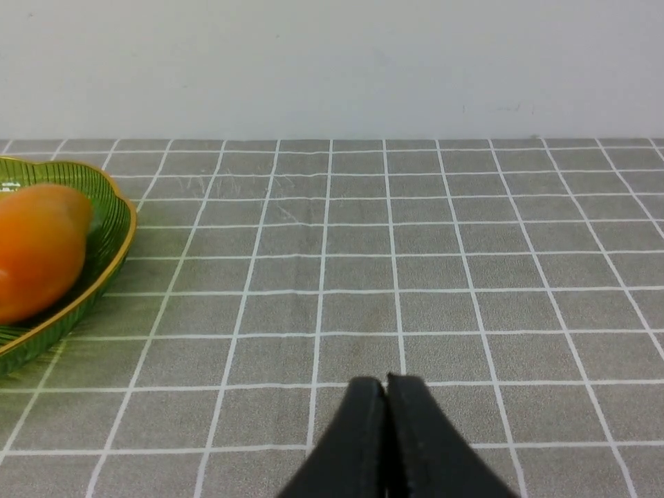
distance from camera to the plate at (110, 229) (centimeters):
42.1
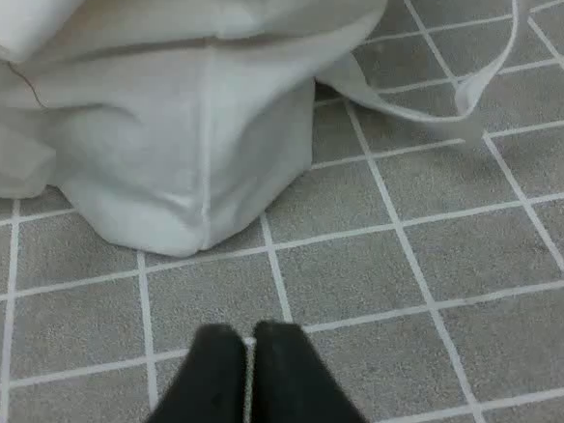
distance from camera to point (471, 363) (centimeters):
27.7
